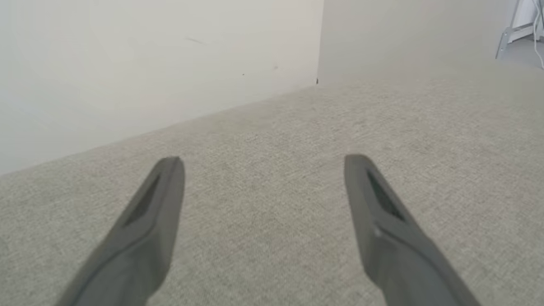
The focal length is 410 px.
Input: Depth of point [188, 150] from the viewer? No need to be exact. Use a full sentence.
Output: The depth at point [188, 150] is 0.29 m.
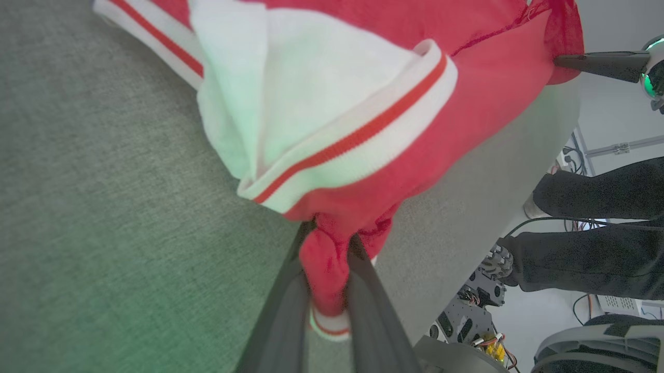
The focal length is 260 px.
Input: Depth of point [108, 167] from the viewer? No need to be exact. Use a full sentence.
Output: The depth at point [108, 167] is 0.09 m.
